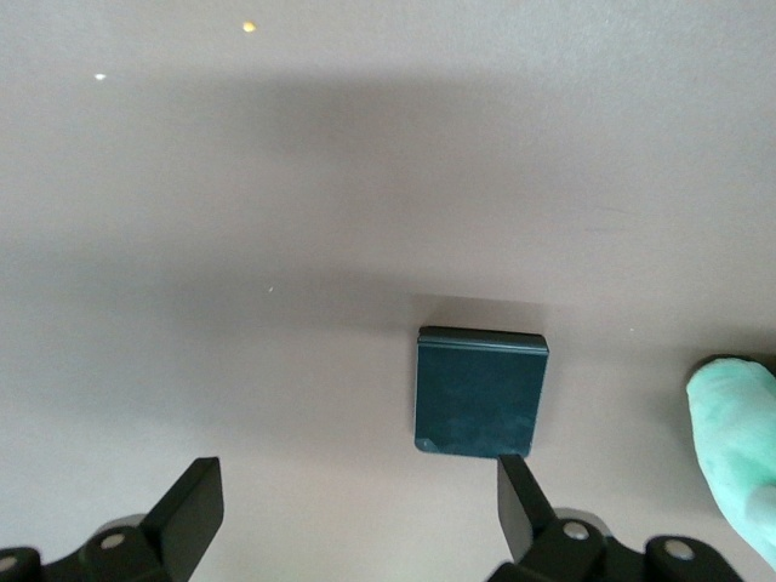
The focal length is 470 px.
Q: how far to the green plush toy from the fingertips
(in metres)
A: approximately 0.190 m
